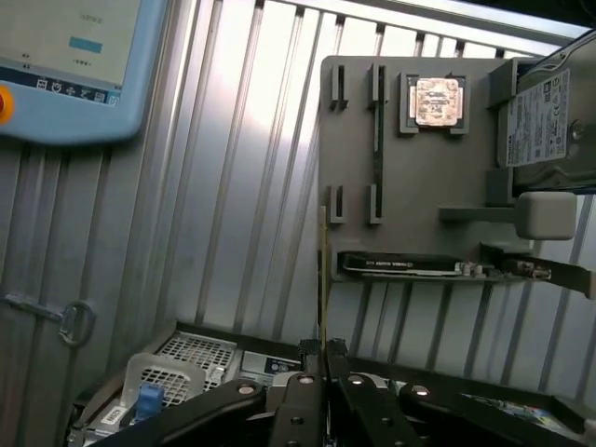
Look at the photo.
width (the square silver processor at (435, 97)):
0.048 metres.
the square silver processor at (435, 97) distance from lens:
0.334 metres.
